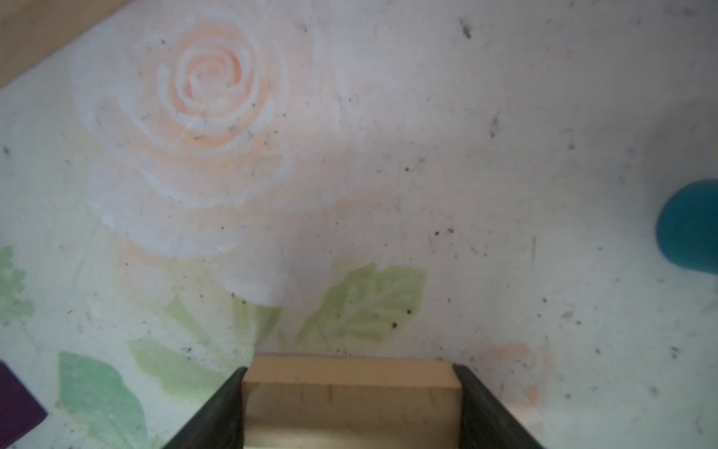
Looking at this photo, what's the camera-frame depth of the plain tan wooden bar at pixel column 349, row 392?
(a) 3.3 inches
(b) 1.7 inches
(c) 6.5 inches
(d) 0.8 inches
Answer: a
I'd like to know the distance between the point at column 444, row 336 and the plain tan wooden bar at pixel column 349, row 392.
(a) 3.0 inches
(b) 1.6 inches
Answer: b
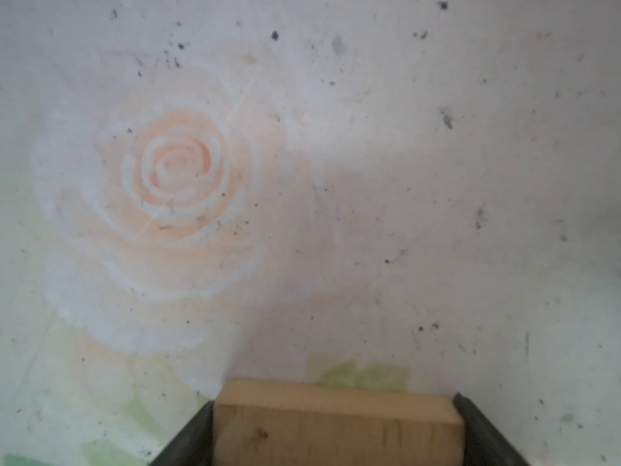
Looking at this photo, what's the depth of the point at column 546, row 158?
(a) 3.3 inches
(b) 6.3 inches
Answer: a
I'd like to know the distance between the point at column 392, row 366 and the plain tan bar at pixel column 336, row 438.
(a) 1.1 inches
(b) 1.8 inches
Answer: a
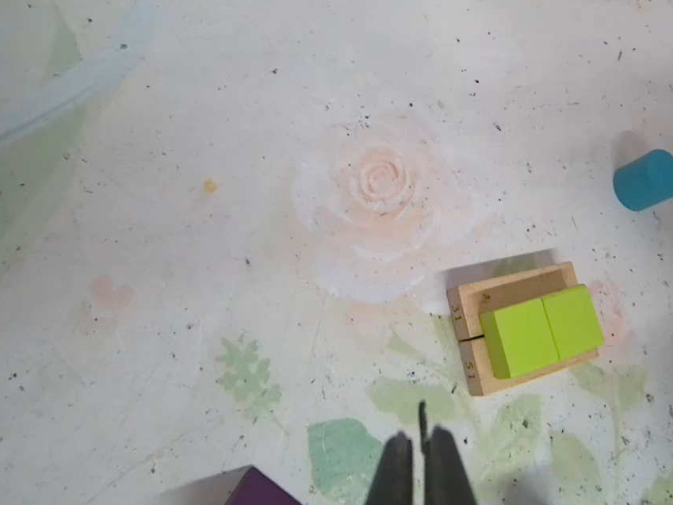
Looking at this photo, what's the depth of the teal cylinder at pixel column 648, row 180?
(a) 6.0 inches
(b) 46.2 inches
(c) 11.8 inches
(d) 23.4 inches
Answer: c
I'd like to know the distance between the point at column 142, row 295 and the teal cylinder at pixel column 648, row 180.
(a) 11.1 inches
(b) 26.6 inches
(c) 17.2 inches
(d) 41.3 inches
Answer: a
